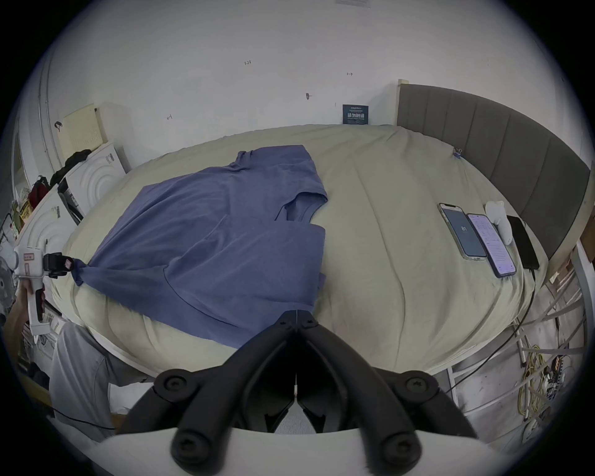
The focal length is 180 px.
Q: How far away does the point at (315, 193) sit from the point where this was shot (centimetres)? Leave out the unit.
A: 33.1
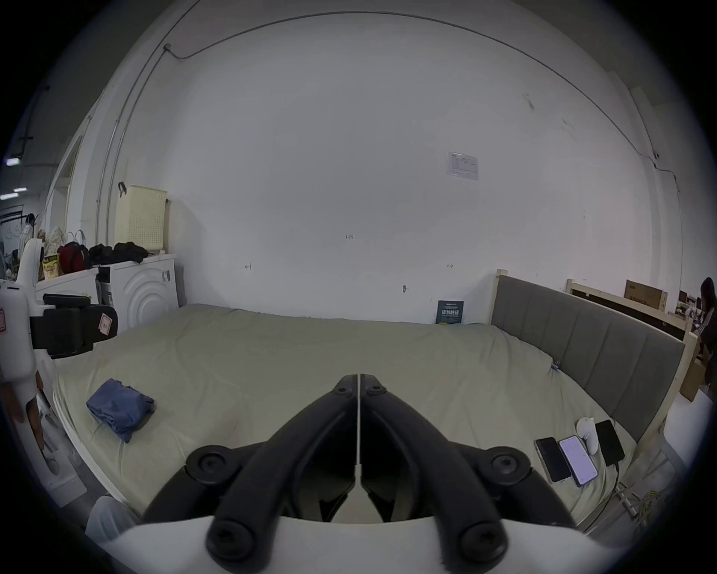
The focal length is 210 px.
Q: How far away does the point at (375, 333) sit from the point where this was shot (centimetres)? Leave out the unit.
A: 101.1
